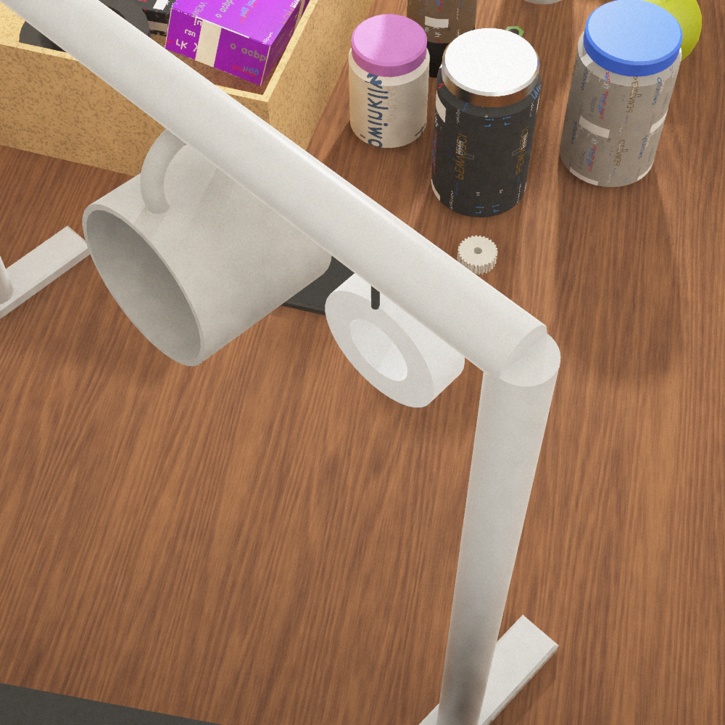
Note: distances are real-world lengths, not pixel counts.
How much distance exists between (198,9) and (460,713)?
594mm

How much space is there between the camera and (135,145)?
98.0 cm

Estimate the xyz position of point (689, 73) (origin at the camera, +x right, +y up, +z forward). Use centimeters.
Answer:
(29.0, 25.6, 107.5)

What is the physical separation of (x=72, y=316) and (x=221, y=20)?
268mm

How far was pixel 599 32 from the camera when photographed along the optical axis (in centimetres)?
90.6

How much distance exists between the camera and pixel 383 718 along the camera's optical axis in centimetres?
76.0

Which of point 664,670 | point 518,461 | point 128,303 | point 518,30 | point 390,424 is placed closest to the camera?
point 518,461

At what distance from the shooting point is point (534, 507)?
33.08 inches

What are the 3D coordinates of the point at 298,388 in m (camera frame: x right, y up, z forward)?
(-0.047, -0.020, 0.896)

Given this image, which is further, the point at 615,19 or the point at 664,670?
the point at 615,19

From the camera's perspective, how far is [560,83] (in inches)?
42.14

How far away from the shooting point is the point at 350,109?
3.341 ft

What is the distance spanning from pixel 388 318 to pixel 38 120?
615 mm

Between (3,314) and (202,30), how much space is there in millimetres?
278

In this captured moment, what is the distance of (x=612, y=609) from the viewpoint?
31.44 inches

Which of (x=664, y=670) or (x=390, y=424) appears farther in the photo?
(x=390, y=424)

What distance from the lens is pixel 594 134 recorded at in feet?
3.127

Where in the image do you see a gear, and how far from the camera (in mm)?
(478,254), 950 mm
